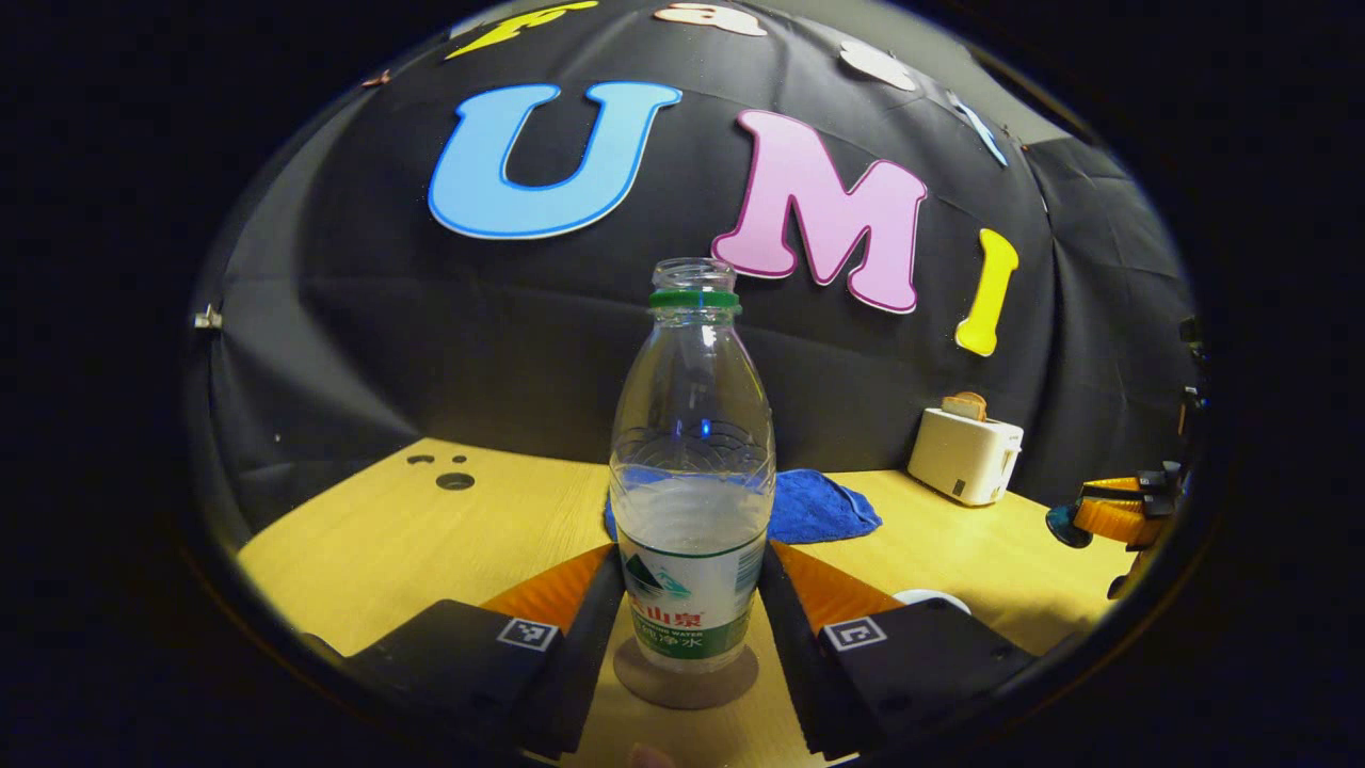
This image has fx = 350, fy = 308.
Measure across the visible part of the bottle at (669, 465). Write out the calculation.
Real span ≈ 5.3 cm
Edges: (610, 465), (774, 465)
Apparent span = 774 − 610 = 164 px
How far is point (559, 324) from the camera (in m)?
0.417
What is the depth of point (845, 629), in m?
0.061
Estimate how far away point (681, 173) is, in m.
0.367
